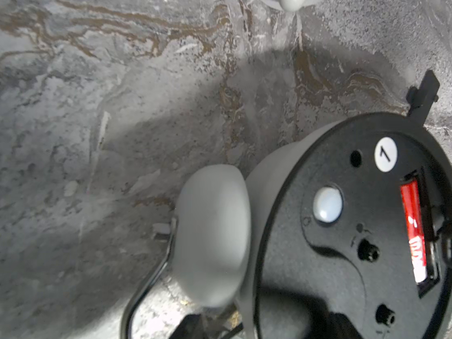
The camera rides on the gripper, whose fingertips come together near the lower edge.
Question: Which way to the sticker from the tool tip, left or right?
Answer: Confirmed: right.

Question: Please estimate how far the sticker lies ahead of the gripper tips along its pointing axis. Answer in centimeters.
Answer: 3.8 centimeters forward.

